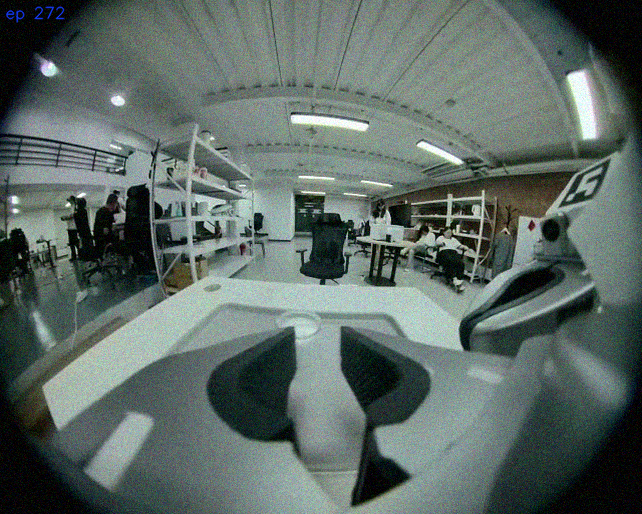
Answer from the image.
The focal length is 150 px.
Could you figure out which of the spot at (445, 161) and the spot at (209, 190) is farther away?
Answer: The spot at (445, 161).
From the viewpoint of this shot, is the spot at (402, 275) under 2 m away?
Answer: No.
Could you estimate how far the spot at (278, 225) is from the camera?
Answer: Roughly 5.38 m.
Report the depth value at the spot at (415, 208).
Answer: Roughly 4.35 m.
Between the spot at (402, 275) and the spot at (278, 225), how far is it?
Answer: Roughly 4.39 m.
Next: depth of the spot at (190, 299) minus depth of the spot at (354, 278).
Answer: Roughly -2.24 m.
